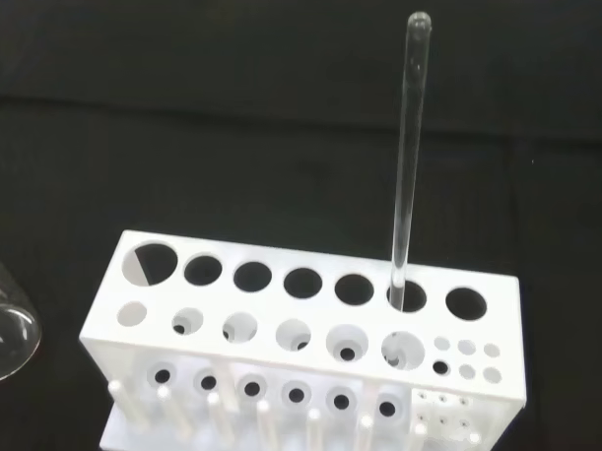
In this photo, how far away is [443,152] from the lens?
50.9 centimetres

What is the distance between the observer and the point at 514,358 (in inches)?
11.87

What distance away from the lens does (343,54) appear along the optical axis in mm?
590

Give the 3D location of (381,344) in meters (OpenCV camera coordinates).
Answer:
(0.041, 0.061, 0.308)

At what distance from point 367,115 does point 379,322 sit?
269 millimetres

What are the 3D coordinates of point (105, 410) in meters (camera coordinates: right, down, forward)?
(-0.122, 0.116, 0.380)

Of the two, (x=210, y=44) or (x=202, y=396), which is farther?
(x=210, y=44)

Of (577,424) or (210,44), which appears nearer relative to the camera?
(577,424)

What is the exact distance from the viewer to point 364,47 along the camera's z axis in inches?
23.47

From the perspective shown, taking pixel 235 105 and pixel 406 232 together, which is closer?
pixel 406 232

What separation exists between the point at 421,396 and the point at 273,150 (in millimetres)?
245

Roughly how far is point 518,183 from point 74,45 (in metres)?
0.44

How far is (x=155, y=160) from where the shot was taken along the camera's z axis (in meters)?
0.51

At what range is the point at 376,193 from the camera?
1.584 feet

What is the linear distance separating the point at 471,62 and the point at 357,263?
12.84 inches

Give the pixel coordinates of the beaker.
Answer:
(3, 322)

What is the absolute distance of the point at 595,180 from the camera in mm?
488

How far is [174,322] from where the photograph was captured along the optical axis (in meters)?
0.32
